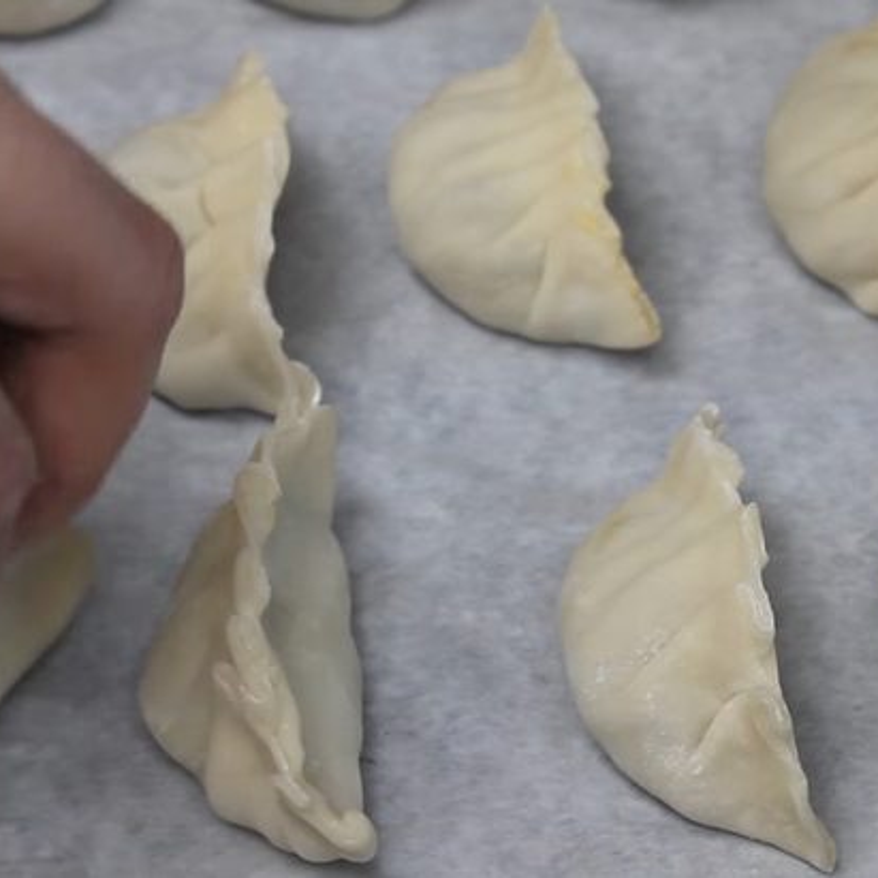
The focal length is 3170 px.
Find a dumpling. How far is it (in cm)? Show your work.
Location: (270, 650)
Edge pixels: (270, 838), (295, 368)
Size in the image = √((295 - 270)² + (838 - 368)²) = 471 px
Physical size ≈ 7.8 cm
Distance = focal length × physical size / size in the image = 3170 × 7.8 / 471 = 52.5 cm
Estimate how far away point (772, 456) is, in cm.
59.1
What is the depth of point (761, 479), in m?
0.586
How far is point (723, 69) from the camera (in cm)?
67.4
